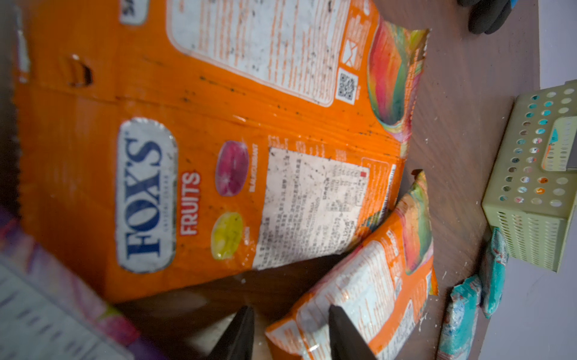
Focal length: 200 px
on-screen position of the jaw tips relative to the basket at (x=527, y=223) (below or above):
Below.
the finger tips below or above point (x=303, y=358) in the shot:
Above.
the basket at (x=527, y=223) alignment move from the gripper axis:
337 mm right, then 71 mm down.
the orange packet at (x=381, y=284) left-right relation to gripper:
Right.
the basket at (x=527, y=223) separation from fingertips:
386 mm.
